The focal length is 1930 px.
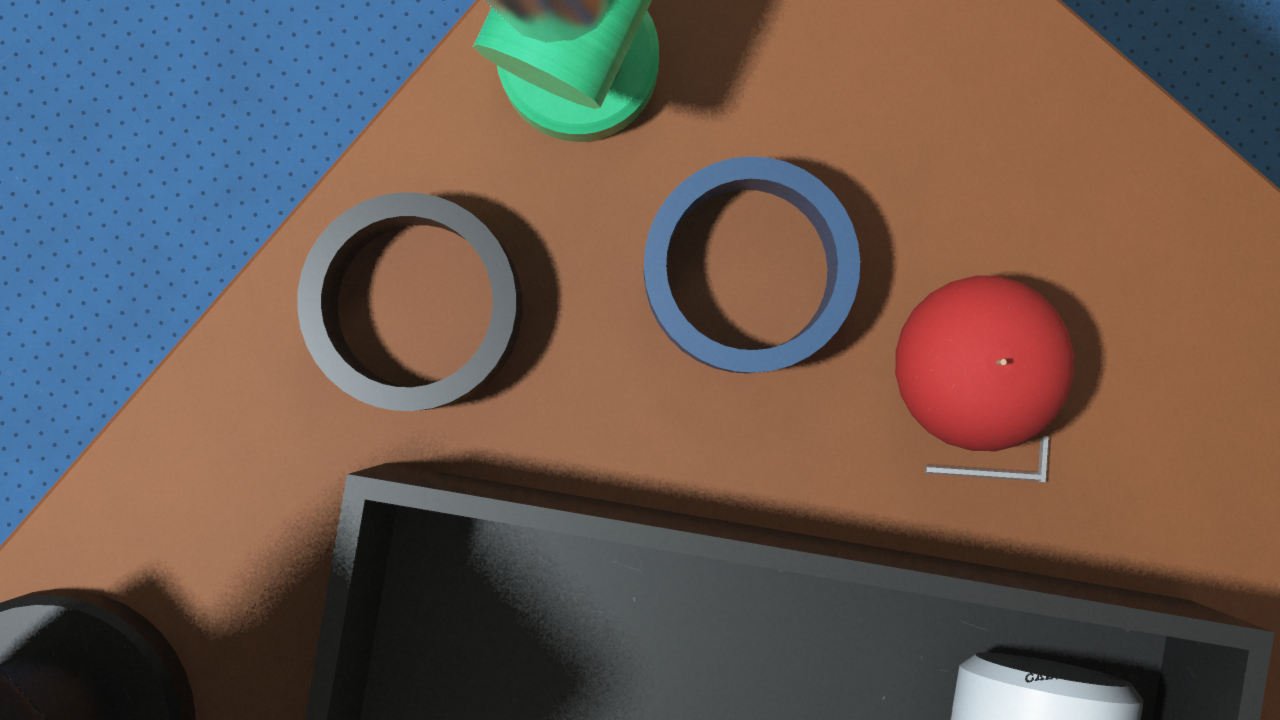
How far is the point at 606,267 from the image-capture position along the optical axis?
90.3 cm

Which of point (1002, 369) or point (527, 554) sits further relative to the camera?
point (527, 554)

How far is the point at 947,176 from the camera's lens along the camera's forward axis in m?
0.904

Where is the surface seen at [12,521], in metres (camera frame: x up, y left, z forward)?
(-0.141, 0.550, 1.693)

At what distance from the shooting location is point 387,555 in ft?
2.933

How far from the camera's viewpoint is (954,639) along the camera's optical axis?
897 millimetres

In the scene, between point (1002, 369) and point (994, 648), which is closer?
point (1002, 369)

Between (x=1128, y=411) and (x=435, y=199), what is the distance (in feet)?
1.101

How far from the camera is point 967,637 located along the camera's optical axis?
897mm

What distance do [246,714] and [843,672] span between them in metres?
0.278

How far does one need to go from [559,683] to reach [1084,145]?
351 millimetres

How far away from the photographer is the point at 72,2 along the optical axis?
1700 millimetres

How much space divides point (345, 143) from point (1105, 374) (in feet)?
3.112

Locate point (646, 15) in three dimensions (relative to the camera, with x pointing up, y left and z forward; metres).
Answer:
(0.155, -0.003, 0.872)

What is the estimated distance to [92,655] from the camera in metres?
0.865

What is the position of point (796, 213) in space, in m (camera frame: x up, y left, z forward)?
(0.068, -0.073, 0.903)

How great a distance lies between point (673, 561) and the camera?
0.898 metres

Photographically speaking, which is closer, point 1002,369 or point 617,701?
point 1002,369

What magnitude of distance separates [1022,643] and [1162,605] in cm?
8.7

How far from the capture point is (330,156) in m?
1.698

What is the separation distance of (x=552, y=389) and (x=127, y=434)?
19.9 cm
